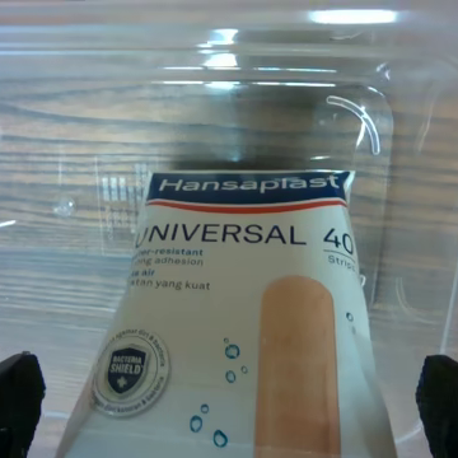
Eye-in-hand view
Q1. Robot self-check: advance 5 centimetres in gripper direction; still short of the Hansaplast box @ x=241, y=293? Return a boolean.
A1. False

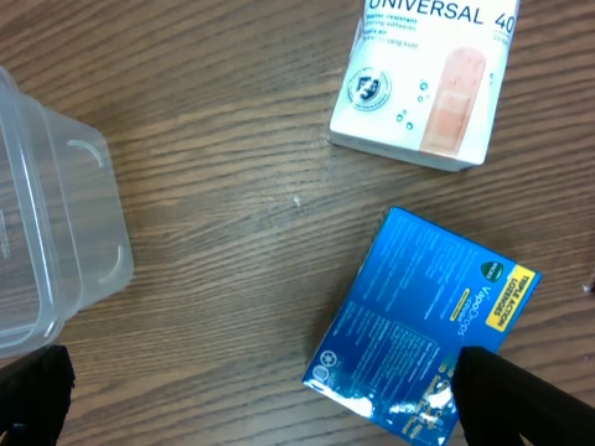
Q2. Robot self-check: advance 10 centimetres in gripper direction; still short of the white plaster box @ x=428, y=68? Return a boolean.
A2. True

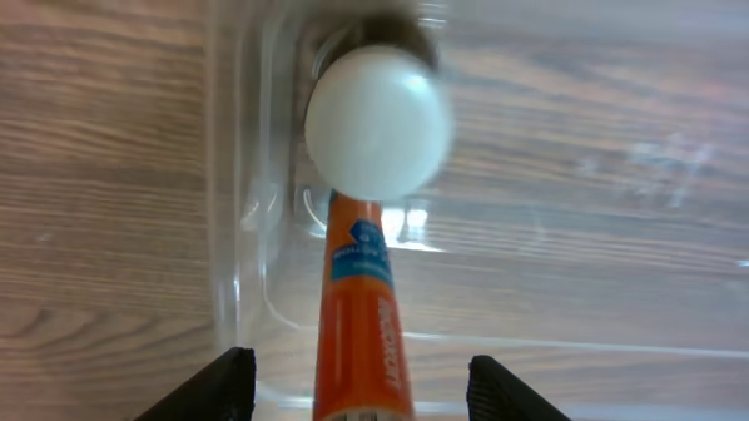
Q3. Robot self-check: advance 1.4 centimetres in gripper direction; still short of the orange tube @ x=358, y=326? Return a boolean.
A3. True

